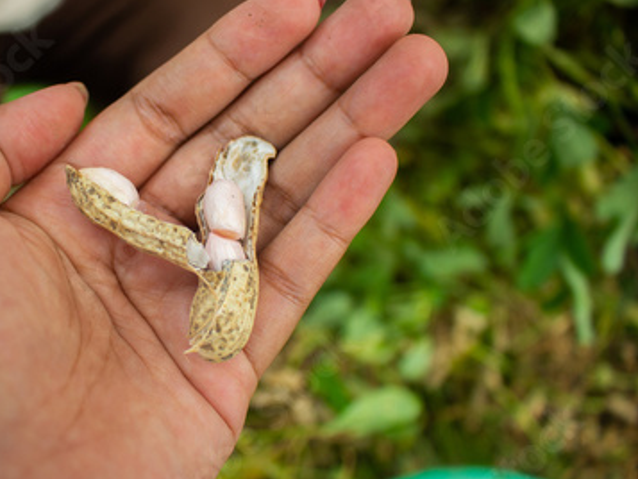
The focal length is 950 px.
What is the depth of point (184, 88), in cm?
25.1
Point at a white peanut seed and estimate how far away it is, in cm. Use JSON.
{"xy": [224, 210], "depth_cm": 23.4}
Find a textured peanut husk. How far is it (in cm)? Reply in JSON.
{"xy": [181, 243], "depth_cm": 23.3}
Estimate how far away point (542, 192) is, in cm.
34.9
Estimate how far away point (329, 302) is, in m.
0.316
